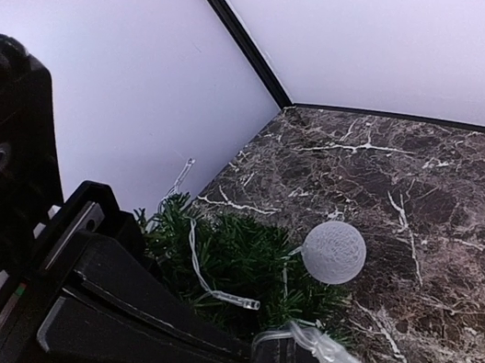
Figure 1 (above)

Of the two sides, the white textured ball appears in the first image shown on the right.
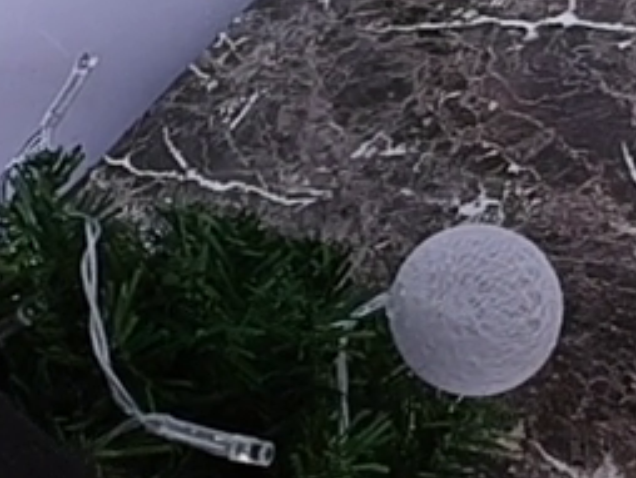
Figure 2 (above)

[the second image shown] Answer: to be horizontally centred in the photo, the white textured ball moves left.
